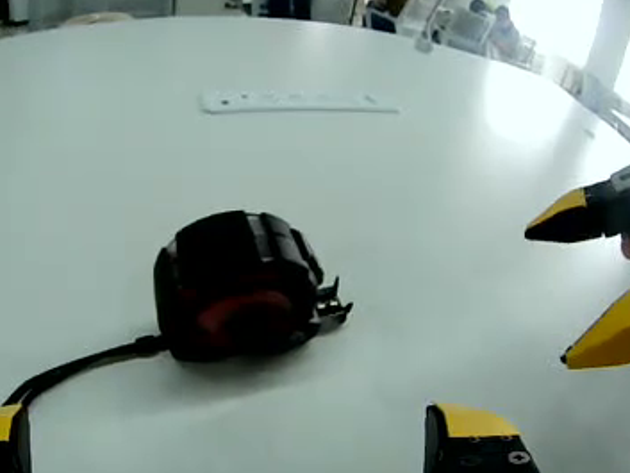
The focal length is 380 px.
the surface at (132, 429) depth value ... 16.8 cm
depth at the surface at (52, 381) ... 16.8 cm
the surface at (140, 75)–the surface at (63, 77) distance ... 12.9 cm
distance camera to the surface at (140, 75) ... 49.2 cm
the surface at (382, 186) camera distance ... 38.8 cm
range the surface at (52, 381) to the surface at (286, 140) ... 33.6 cm
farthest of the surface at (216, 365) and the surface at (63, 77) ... the surface at (63, 77)
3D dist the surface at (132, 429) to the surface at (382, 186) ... 31.5 cm
